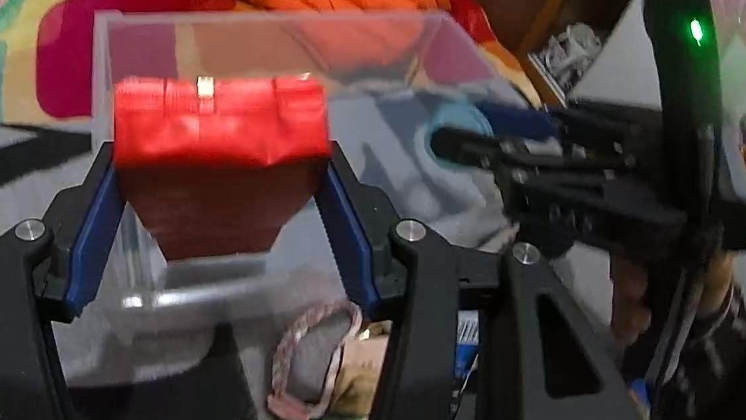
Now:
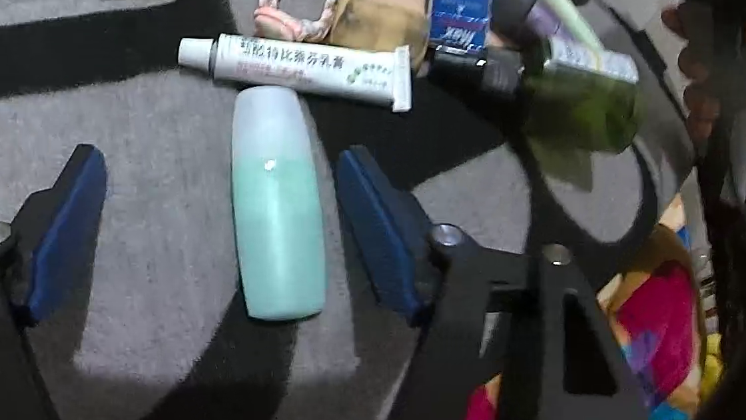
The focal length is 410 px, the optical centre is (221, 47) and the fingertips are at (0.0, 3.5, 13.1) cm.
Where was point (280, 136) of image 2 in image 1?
out of view
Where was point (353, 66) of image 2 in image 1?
out of view
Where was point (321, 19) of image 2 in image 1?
[324, 392]
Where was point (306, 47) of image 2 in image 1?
out of view
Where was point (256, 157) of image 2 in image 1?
out of view
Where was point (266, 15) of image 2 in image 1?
[278, 405]
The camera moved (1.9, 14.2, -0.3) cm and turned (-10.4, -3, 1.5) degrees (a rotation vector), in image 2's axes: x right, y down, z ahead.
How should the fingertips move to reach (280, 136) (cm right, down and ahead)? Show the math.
Same point in image 1: out of view, so can't triangulate
Estimated depth ≈ 11.5 cm
Right of the camera = (x − centre x) × depth ÷ focal length = (280 − 221) × 11.5 ÷ 410 = 1.7 cm
Down from the camera = (y − centre y) × depth ÷ focal length = (136 − 47) × 11.5 ÷ 410 = 2.5 cm
Offset = (right, down, depth) − fingertips = (1.7, 2.5, 11.5) − (0.0, 3.5, 13.1) = (1.7, -1.0, -1.6) cm
Is that point where the fingertips would close? maybe
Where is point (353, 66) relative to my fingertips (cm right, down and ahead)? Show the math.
Same point in image 1: out of view, so can't triangulate
Estimated depth ≈ 14.0 cm
Right of the camera ≈ 4.7 cm
Down from the camera ≈ 0.7 cm
Offset = (right, down, depth) − fingertips = (4.7, 0.7, 14.0) − (0.0, 3.5, 13.1) = (4.7, -2.8, 0.9) cm
Is that point where the fingertips would close? no
